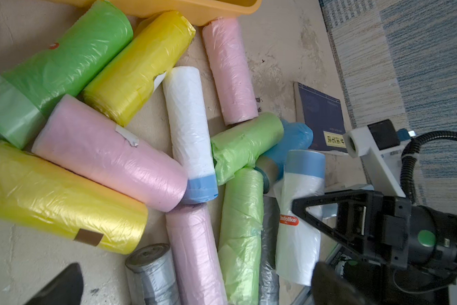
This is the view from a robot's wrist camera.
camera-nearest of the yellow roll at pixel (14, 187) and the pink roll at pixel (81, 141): the yellow roll
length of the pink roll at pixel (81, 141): 126mm
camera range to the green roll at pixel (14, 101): 167mm
